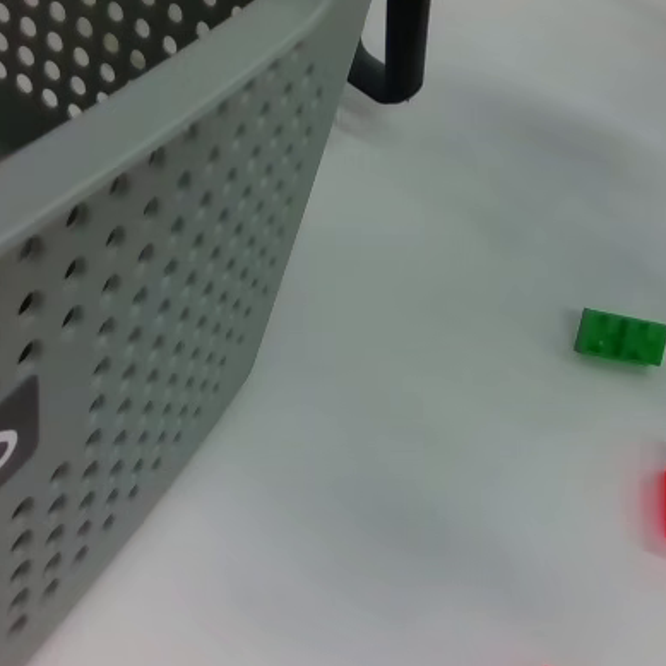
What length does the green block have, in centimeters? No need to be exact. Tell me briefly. I'd say 3 centimetres.
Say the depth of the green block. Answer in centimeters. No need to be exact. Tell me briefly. Around 39 centimetres.
